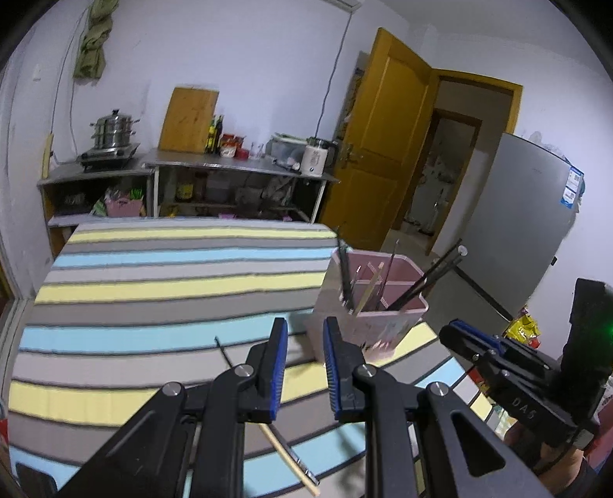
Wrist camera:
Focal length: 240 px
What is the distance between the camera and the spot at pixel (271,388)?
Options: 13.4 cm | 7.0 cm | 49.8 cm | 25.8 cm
7.0 cm
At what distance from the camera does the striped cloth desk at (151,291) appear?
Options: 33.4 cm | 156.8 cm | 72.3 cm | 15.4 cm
33.4 cm
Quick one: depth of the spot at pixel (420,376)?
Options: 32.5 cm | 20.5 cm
32.5 cm
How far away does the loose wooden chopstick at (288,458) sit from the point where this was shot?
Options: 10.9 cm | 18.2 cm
18.2 cm
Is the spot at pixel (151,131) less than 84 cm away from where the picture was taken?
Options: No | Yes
No
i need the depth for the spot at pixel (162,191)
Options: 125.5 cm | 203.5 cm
125.5 cm
